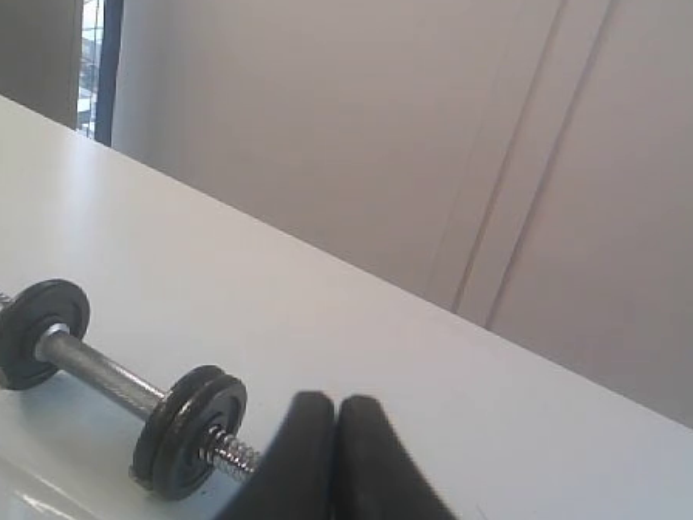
Q1. Estimate depth: pixel (266, 248). No need to be exact.
A1. 89 centimeters

Q2. Range to pixel (198, 16)? No need to be exact.
A2. 146 centimeters

Q3. What is the distance between the camera and the paired plates at (192, 432)? No need to be exact.
A3. 50 centimeters

Q4. How far off is pixel (591, 16) from whoever took this picture? No need to be exact.
A4. 116 centimeters

